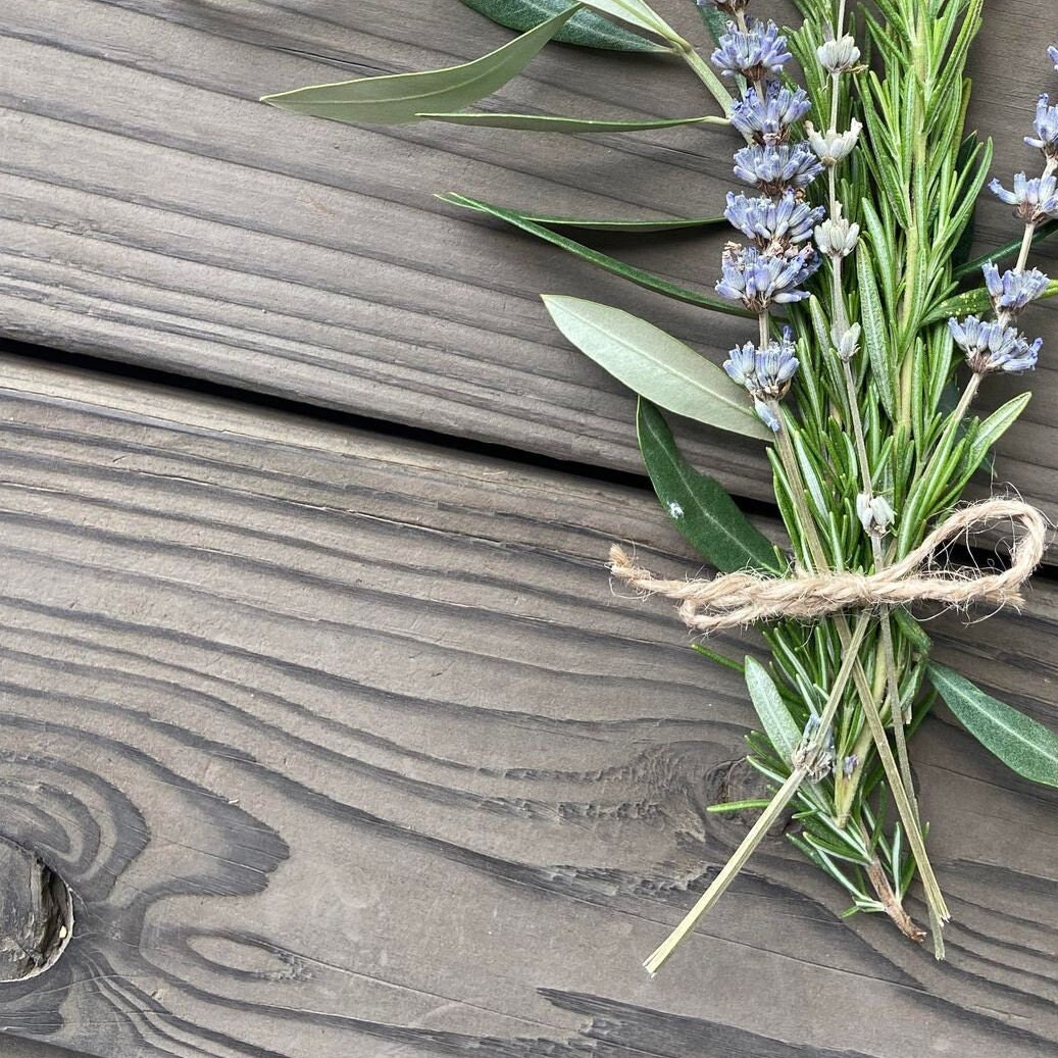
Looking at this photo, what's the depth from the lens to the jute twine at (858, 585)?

Estimated at 32.0 cm.

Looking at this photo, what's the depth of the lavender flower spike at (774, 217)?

Estimated at 33.1 cm.

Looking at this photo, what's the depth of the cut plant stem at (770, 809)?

Estimated at 31.7 cm.

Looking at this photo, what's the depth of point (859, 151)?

Estimated at 34.1 cm.

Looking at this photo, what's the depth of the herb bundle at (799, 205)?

Estimated at 33.2 cm.

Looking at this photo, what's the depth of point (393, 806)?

Estimated at 36.1 cm.

